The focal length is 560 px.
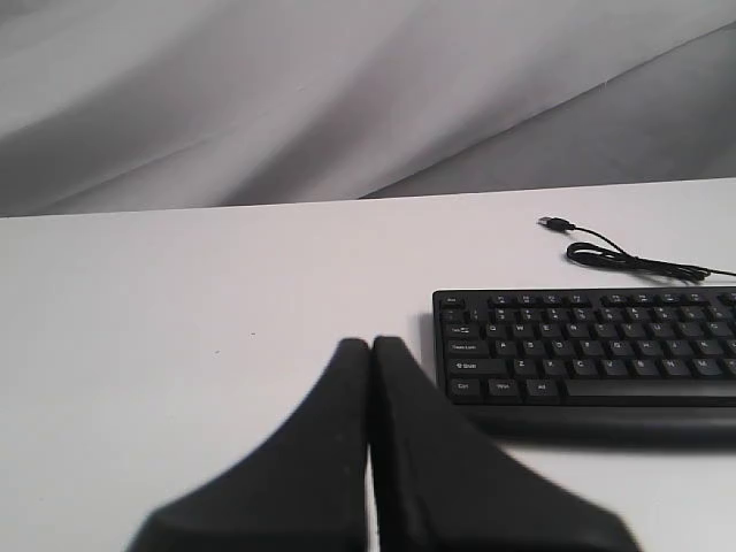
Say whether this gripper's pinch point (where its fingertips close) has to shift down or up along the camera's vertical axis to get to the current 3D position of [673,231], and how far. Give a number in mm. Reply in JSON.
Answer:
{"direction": "up", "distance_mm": 50}

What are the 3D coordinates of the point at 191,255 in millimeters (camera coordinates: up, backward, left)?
(-5, -560, 172)

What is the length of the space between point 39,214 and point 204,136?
253mm

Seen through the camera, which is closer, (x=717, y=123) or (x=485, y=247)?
(x=485, y=247)

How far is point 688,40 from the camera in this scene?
0.764m

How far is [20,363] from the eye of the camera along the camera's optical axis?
441mm

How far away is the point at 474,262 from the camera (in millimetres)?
524

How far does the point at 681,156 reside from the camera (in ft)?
2.776

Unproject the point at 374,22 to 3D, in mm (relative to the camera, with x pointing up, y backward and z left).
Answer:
(280, -697, -10)

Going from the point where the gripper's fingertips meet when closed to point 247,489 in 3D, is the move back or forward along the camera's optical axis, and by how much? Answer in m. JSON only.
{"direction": "back", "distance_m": 0.057}

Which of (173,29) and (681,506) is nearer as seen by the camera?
(681,506)

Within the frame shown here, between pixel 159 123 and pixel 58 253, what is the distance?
0.229m

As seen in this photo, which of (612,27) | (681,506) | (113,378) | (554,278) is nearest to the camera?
(681,506)

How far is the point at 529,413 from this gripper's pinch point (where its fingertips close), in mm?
249

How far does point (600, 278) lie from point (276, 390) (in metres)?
0.292

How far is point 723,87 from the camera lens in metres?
0.793

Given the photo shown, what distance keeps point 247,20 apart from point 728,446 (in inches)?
24.46

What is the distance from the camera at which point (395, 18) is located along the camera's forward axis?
69.7 centimetres

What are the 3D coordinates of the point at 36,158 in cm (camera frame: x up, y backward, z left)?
(11.7, -72.5, 41.8)

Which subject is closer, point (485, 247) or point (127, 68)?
point (485, 247)

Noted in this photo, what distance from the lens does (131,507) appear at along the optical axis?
0.332m

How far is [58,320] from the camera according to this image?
48.6 cm

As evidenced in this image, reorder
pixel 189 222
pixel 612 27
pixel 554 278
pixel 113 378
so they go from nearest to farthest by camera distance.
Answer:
1. pixel 113 378
2. pixel 554 278
3. pixel 189 222
4. pixel 612 27

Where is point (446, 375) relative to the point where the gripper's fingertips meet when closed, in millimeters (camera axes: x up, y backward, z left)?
(-48, -243, -50)

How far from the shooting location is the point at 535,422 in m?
0.337

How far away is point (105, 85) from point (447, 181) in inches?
18.88

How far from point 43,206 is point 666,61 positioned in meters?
0.865
